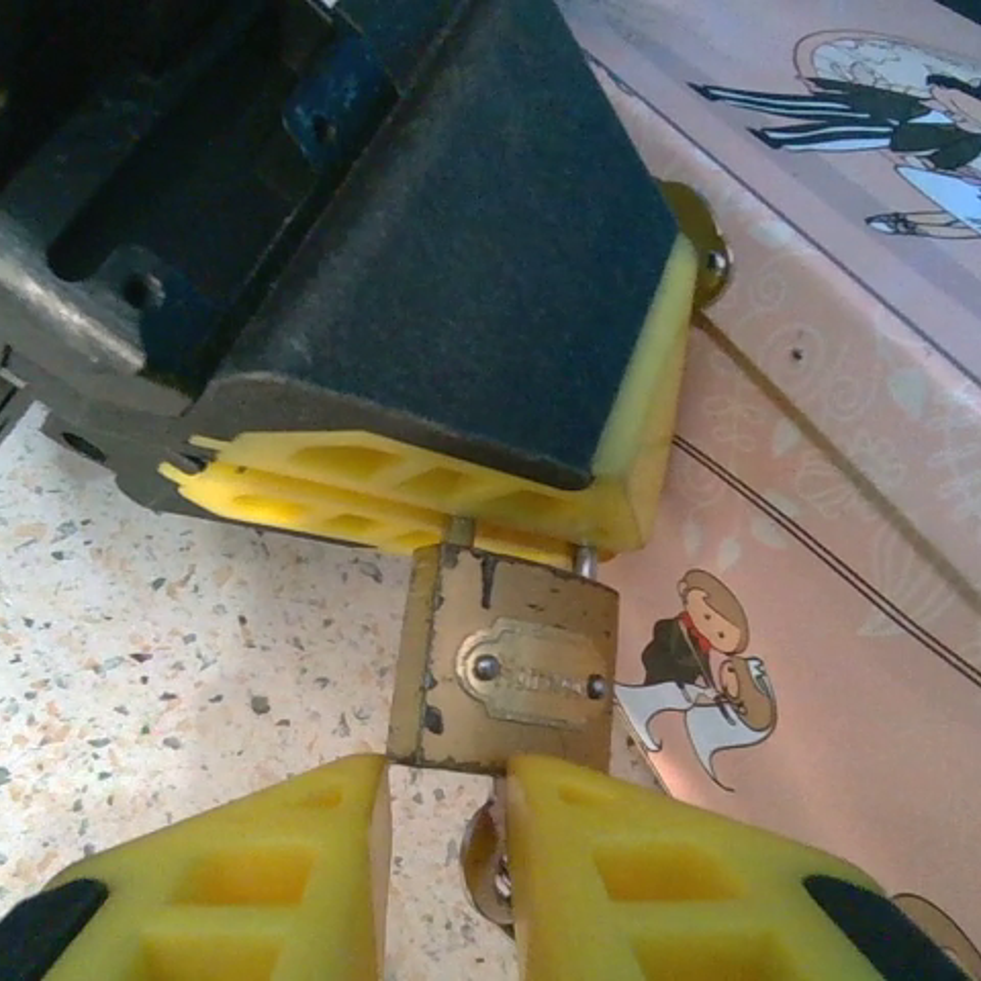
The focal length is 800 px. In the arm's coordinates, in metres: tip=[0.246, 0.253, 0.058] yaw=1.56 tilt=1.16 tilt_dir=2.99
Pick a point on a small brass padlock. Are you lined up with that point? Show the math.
Small brass padlock: at (507, 638)
Where the gripper would land if lowered straight down: (448, 795)
Offset right in the image ≈ 0.005 m
Offset up in the image ≈ 0.016 m
Image right, in the arm's axes = (cos(yaw), sin(yaw)) = (cos(1.56), sin(1.56)) = (0.011, 1.000)
Image up, in the arm's axes = (-sin(yaw), cos(yaw)) = (-1.000, 0.011)
Move = offset right × image right + offset up × image up = 0.005 × (0.011, 1.000) + 0.016 × (-1.000, 0.011) = (-0.016, 0.005) m
Target = tip + move = (0.246, 0.253) + (-0.016, 0.005) = (0.230, 0.258) m
Distance to move = √((-0.016)² + 0.005²) = 0.017 m
Lined up (within 0.02 m)? 0.017 < 0.02, so yes
